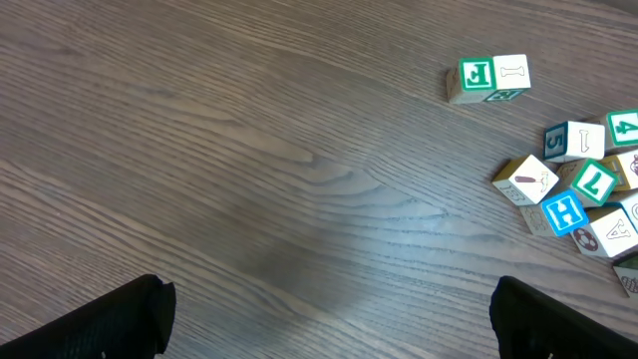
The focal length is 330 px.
In the left-right direction, how far is the blue-faced block at pixel [563, 209] from the fingers? In millimeters, please.
right: 199
What's the remaining forward stroke to the blue-faced block at pixel [563, 209]? In millimeters, please.
154
